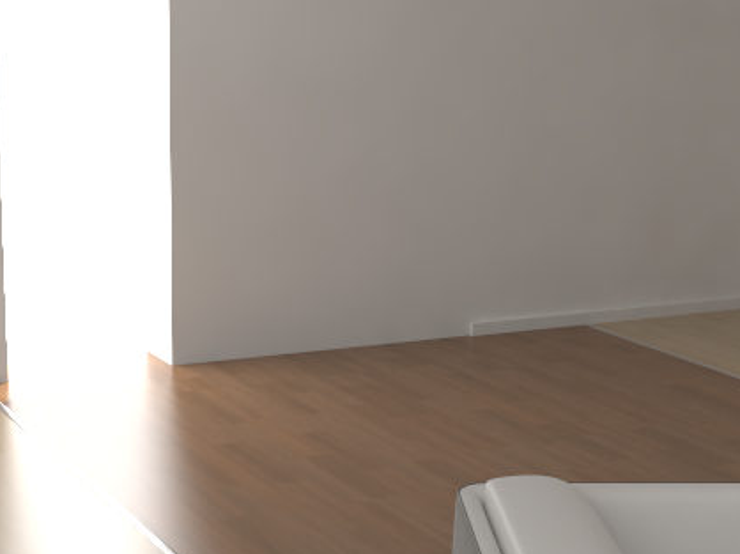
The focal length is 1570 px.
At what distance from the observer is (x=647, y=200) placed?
308 inches

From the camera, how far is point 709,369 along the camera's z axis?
22.7 ft

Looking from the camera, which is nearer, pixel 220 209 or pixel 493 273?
pixel 220 209

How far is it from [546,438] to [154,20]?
2.39 meters

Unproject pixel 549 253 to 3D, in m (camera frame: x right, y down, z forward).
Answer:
(0.87, -0.11, 7.59)

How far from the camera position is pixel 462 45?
715cm

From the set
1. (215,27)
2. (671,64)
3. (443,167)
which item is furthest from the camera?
(671,64)

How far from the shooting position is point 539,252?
755 centimetres

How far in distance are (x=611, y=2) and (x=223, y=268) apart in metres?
2.29

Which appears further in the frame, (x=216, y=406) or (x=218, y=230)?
(x=218, y=230)

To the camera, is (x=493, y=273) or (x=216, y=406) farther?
(x=493, y=273)

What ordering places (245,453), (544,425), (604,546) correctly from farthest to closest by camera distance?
(544,425) → (245,453) → (604,546)

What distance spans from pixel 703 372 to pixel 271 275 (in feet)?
6.37

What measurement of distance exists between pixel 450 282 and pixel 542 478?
4.29m

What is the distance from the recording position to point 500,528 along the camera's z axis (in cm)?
288

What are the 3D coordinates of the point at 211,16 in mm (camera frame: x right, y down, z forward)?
(-643, -1057, 6552)

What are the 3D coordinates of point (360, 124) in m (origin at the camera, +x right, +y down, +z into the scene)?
(-0.04, -0.66, 6.97)

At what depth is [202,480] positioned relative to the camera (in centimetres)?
522

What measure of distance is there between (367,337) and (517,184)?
40.6 inches

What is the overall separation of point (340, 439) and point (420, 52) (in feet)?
6.89

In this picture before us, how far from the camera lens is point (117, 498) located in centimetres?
503

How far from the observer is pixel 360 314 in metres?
7.14

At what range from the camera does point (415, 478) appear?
529cm
